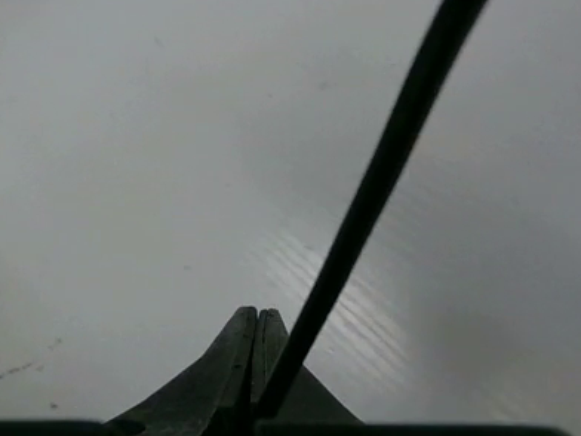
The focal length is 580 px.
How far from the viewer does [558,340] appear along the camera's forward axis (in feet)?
0.69

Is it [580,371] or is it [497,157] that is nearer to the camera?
[580,371]

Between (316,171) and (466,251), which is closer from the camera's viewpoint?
(466,251)

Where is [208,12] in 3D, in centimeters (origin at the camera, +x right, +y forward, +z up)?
(-4.9, 34.9, 12.1)

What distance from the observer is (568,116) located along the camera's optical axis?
9.71 inches

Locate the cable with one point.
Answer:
[400, 135]

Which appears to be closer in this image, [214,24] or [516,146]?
[516,146]

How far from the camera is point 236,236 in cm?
27.5

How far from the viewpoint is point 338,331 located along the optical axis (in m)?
0.24

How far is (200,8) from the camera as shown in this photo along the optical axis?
354 millimetres

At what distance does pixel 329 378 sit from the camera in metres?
0.23

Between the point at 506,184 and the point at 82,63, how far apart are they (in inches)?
10.55

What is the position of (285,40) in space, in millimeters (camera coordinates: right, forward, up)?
(-3, 318, 95)

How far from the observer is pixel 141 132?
32.5 centimetres

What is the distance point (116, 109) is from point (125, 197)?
0.06 metres

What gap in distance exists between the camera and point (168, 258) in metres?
0.28

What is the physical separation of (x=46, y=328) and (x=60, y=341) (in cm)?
1.2

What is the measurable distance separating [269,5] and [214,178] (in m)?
0.11
